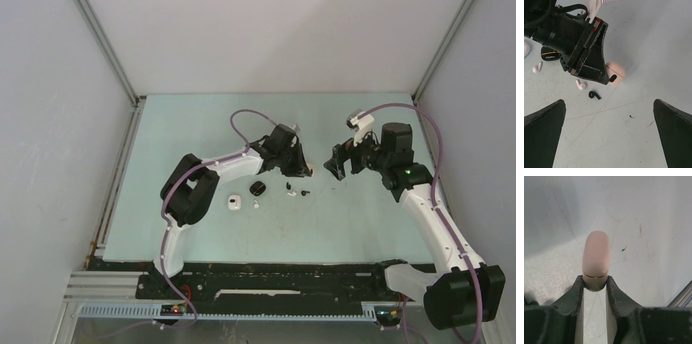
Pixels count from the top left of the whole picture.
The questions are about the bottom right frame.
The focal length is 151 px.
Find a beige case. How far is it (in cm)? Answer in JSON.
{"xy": [596, 260], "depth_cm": 11.5}
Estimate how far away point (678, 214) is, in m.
0.317
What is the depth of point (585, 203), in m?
0.174
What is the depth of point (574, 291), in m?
0.101
